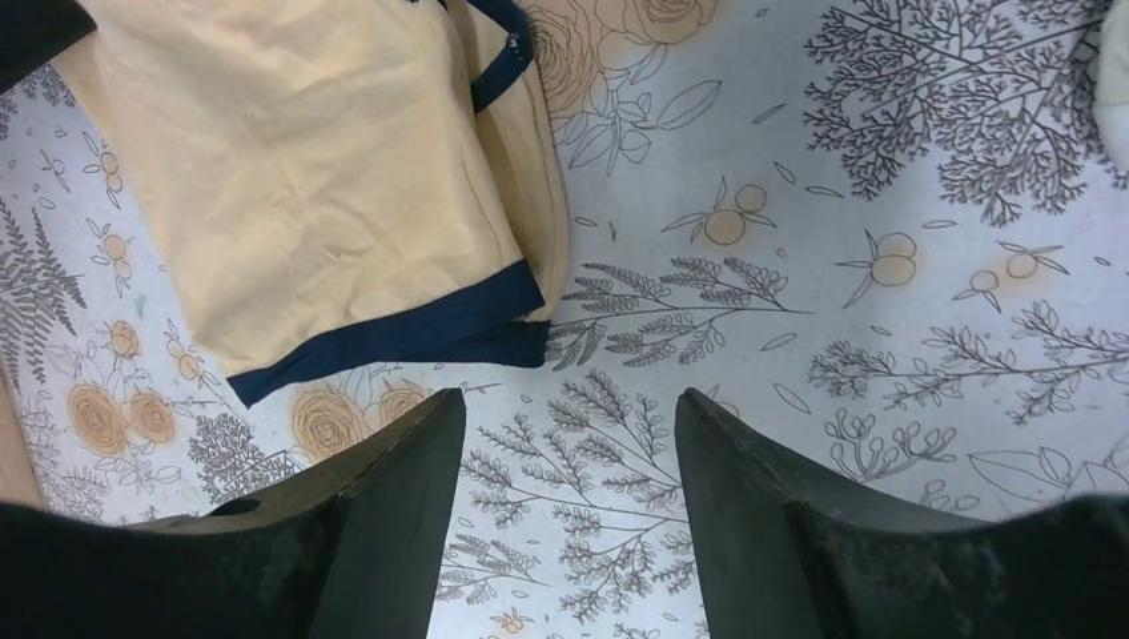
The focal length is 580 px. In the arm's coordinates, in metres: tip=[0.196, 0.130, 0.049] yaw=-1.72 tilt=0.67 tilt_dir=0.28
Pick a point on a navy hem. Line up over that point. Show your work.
Navy hem: at (459, 329)
Spot straight below the gripper: (613, 345)
Error right in the image ≈ -0.046 m
Error up in the image ≈ 0.007 m
Image right, in the arm's axes = (cos(yaw), sin(yaw)) = (cos(-1.72), sin(-1.72)) = (-0.149, -0.989)
Image up, in the arm's axes = (-sin(yaw), cos(yaw)) = (0.989, -0.149)
Move = error right * image right + error up * image up = -0.046 * (-0.149, -0.989) + 0.007 * (0.989, -0.149) = (0.014, 0.044) m
Target = tip + move = (0.196, 0.130) + (0.014, 0.044) = (0.210, 0.174) m
Length of the move = sqrt(0.014^2 + 0.044^2) = 0.046 m
Already lined up (within 0.02 m)? 0.046 >= 0.02, so no
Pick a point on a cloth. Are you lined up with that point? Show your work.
Cloth: at (304, 93)
Spot straight below the gripper: (613, 345)
Error right in the image ≈ -0.108 m
Error up in the image ≈ 0.083 m
Image right, in the arm's axes = (cos(yaw), sin(yaw)) = (cos(-1.72), sin(-1.72)) = (-0.149, -0.989)
Image up, in the arm's axes = (-sin(yaw), cos(yaw)) = (0.989, -0.149)
Move = error right * image right + error up * image up = -0.108 * (-0.149, -0.989) + 0.083 * (0.989, -0.149) = (0.098, 0.094) m
Target = tip + move = (0.196, 0.130) + (0.098, 0.094) = (0.294, 0.224) m
Length of the move = sqrt(0.098^2 + 0.094^2) = 0.136 m
Lined up (within 0.02 m)? 0.136 >= 0.02, so no
